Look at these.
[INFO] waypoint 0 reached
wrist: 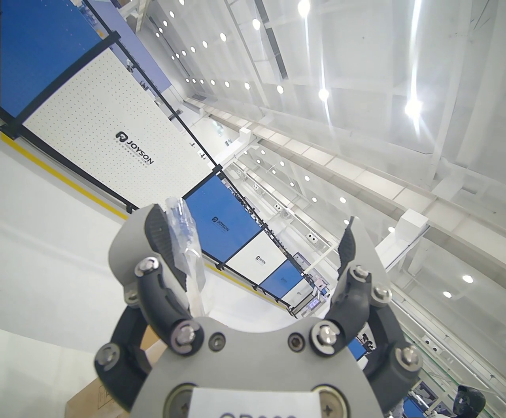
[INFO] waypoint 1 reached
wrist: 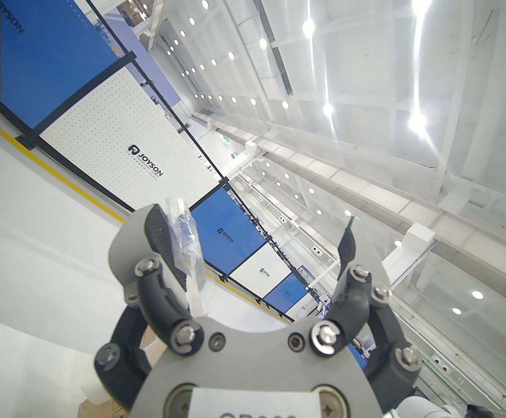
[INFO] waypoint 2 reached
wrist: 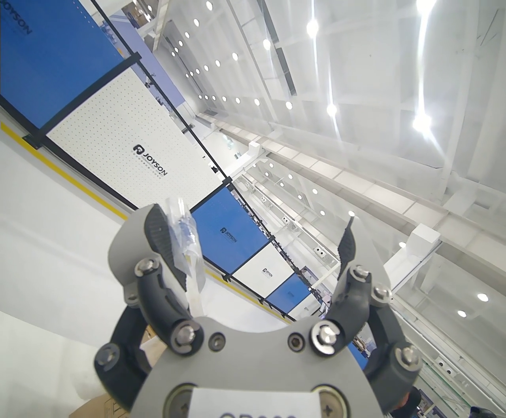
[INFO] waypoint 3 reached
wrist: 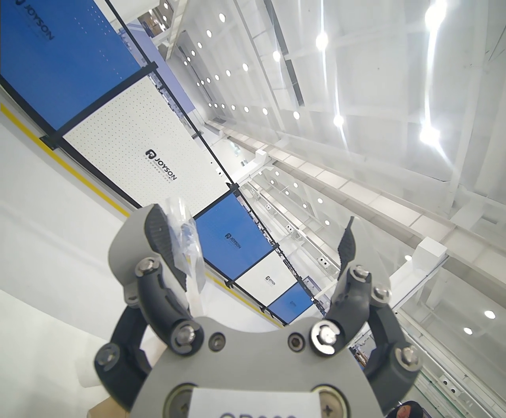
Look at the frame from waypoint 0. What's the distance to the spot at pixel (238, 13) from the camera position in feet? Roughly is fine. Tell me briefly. Depth: 29 ft.
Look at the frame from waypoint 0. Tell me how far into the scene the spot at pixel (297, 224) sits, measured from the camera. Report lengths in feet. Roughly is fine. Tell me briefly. 41 ft or so.
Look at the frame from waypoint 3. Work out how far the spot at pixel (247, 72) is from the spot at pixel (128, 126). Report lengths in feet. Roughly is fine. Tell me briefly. Best guess: 42 ft.
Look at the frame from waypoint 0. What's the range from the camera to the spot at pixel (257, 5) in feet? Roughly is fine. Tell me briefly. Estimated at 26 ft.
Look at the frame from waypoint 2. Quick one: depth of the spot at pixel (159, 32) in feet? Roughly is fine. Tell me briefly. Close to 41 ft.
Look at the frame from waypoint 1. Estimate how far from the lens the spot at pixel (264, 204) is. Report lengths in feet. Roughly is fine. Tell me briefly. 45 ft or so.
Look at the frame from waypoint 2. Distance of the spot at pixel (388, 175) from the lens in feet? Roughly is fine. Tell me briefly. Estimated at 29 ft.
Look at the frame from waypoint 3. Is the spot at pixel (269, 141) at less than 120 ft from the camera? Yes
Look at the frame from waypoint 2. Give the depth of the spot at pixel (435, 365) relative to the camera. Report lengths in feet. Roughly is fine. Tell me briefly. 29 ft.
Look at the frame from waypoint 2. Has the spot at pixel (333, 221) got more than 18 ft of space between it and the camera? Yes
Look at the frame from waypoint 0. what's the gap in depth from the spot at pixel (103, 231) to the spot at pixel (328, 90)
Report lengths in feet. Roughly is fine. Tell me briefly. Roughly 23 ft.
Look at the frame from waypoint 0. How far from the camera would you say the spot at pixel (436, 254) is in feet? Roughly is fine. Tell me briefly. About 27 ft from the camera.
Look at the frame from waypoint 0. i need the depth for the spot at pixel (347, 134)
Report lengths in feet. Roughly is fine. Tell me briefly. Depth: 30 ft.
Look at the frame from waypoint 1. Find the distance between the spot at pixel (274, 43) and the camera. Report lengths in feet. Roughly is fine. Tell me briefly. Estimated at 28 ft.
